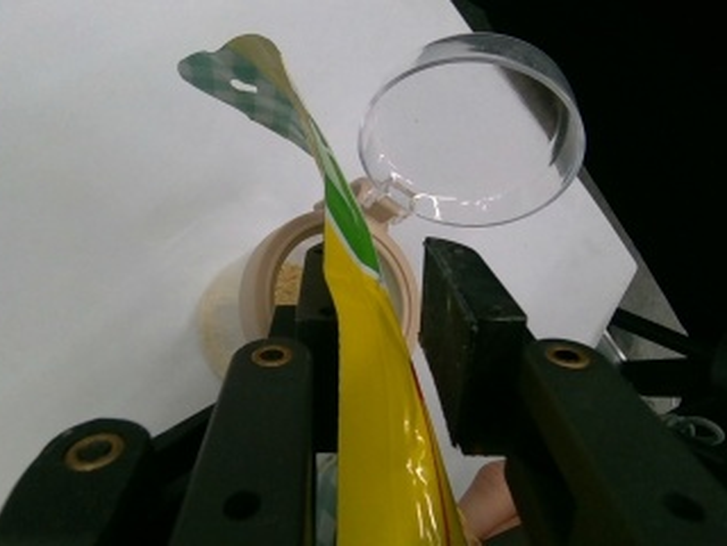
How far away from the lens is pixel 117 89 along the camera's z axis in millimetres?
262

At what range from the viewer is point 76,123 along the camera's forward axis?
248mm

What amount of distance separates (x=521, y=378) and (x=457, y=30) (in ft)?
1.33

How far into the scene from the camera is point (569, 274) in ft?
1.39

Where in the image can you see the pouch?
(251, 76)

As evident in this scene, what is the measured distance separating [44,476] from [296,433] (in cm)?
2.9

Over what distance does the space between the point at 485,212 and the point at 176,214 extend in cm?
16.4

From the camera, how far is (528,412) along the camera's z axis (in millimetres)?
76

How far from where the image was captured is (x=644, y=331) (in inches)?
51.92

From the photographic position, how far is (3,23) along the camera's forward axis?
0.24m

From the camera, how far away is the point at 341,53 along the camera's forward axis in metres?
0.35

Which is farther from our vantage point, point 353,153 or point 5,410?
point 353,153

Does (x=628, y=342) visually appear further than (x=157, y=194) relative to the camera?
Yes

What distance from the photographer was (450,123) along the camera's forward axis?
0.19 m

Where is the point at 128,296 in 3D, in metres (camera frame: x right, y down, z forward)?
(-0.120, 0.012, 0.245)

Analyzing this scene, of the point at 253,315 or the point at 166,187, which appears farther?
the point at 166,187

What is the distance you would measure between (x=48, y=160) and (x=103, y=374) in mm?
110

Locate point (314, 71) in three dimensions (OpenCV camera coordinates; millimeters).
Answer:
(-34, -136, 333)
